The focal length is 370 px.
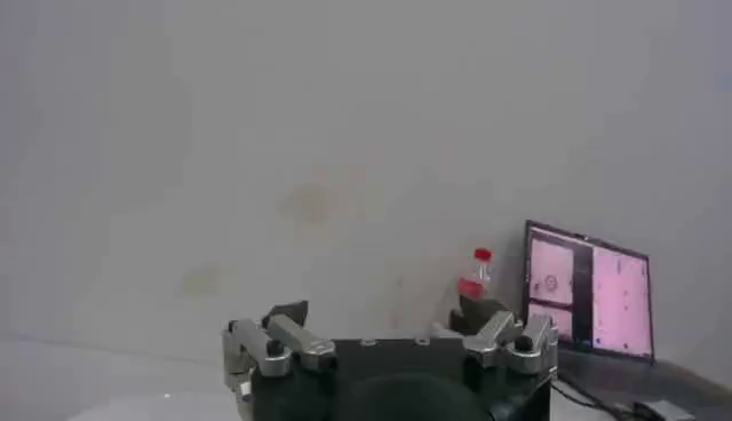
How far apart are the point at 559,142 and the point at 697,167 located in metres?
0.40

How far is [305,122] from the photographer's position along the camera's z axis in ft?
2.17

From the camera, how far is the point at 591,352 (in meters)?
0.74

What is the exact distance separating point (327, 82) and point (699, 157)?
89.5 cm

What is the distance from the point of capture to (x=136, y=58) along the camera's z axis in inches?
23.29

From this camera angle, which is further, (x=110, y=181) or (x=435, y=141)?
(x=435, y=141)

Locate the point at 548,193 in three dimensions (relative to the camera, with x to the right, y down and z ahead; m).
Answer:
(0.382, -0.047, 0.790)

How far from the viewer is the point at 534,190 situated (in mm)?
781

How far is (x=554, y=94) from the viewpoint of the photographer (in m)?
0.76

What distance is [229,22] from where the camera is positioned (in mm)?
614

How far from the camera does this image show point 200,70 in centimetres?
61.3

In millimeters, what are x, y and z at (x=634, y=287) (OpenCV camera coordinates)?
(588, 159, 817)

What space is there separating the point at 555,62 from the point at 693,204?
1.690 ft

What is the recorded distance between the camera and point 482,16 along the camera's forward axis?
708 mm

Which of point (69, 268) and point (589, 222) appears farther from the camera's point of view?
point (589, 222)

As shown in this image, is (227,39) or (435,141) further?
(435,141)

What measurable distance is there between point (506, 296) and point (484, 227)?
6.41 inches

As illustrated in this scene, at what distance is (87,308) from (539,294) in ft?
2.66

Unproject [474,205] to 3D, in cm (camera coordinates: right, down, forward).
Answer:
(21.2, -2.1, 75.2)

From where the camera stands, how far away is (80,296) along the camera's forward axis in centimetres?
60.8

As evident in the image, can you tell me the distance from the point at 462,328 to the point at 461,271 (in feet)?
0.39
